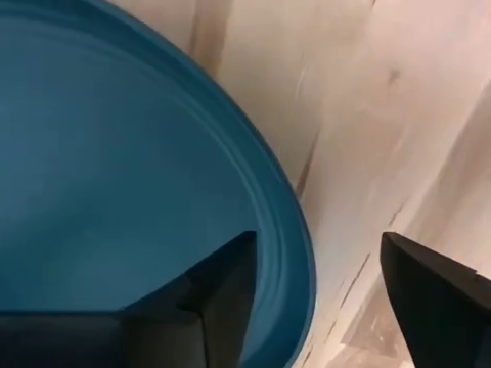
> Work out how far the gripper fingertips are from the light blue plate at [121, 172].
About 8.6 cm.
